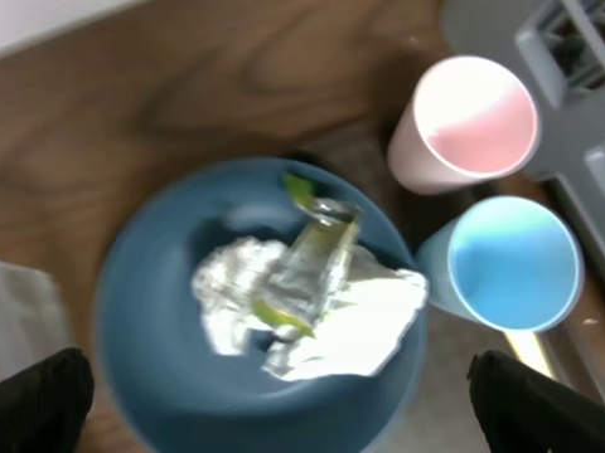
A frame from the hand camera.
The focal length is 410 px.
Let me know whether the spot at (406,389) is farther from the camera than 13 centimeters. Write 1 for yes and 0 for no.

1

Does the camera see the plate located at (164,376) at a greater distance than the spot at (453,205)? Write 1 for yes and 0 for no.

0

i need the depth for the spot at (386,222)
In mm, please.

Seen from the camera, the spot at (386,222) lies at a depth of 267 millimeters.

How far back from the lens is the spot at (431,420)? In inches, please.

The spot at (431,420) has a depth from the camera of 11.7 inches.

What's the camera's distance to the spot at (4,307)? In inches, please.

The distance between the lens and the spot at (4,307) is 8.3 inches.

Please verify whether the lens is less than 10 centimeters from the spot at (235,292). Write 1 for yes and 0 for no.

0

